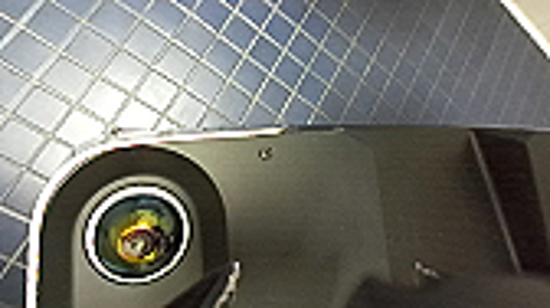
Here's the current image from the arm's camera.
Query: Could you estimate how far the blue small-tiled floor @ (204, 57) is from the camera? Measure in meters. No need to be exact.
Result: 0.46 m.
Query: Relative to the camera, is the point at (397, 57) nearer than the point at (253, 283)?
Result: no
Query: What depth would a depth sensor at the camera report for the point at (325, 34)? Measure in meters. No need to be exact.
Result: Maybe 0.55 m.
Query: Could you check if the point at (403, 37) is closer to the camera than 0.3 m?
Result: no
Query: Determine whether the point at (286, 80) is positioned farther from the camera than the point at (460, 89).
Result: no
